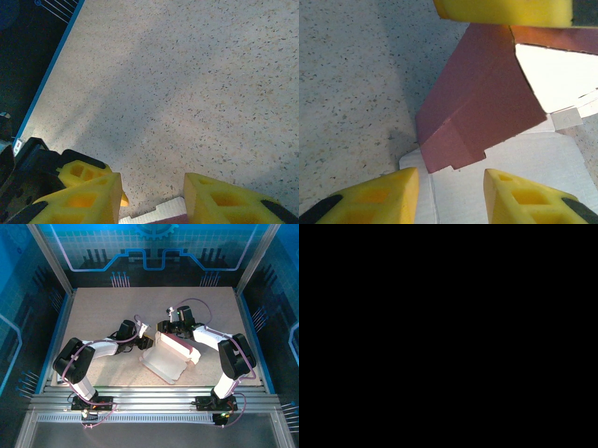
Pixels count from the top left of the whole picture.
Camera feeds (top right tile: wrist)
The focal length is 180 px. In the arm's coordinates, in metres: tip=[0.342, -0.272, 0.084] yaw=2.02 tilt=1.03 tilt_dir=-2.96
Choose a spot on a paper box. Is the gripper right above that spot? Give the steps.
Paper box: pixel (481, 103)
Where the gripper would land: (416, 190)
Gap right in the picture ≈ 0.000 m
Gap up in the picture ≈ 0.027 m
Picture right, in the arm's axes = (cos(yaw), sin(yaw)) = (cos(2.02), sin(2.02)) = (-0.434, 0.901)
Picture up, in the arm's axes = (-sin(yaw), cos(yaw)) = (-0.901, -0.434)
Move = gap right · picture right + gap up · picture up = 0.000 · (-0.434, 0.901) + 0.027 · (-0.901, -0.434) = (-0.024, -0.012) m
Target = tip + move = (0.342, -0.272) + (-0.024, -0.012) = (0.318, -0.284) m
Distance to move = √((-0.024)² + (-0.012)²) = 0.027 m
Lined up (within 0.02 m)? 0.027 ≥ 0.02, so no
